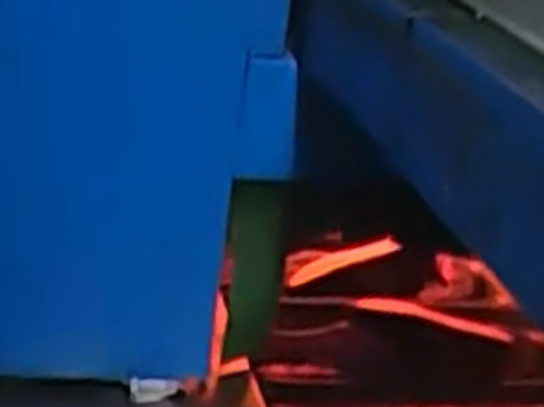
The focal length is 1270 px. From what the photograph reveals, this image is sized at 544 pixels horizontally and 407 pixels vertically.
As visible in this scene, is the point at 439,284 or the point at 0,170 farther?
the point at 439,284

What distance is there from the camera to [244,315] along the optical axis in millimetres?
1207

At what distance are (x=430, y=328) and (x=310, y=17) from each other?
0.490 metres

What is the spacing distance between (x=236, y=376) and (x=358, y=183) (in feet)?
0.883

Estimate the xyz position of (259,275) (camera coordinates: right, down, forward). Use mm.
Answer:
(-13, 66, 1166)

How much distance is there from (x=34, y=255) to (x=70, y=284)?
0.106 metres

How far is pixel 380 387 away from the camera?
141.9 centimetres

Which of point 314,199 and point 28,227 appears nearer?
point 314,199

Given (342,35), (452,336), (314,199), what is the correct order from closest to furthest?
(342,35)
(314,199)
(452,336)

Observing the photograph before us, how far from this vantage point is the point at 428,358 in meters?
1.412

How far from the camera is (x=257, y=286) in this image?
3.883 ft

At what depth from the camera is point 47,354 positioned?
1467 mm

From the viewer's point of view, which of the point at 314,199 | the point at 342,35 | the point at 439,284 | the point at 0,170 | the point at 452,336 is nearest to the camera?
the point at 342,35

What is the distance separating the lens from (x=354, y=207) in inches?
42.79

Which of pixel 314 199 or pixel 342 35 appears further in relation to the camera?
pixel 314 199

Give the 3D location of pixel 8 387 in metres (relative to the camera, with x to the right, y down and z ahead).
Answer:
(-0.228, 0.160, 1.086)

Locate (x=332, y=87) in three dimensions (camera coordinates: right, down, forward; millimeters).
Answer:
(46, -90, 998)

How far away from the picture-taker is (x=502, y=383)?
1.389 metres

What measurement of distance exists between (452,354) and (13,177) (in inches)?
20.15

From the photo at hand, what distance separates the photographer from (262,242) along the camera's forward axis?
112.9cm

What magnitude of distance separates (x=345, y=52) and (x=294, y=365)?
1.811 feet

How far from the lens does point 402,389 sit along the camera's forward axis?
1422 millimetres

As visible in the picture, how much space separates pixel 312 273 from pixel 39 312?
1.096 feet
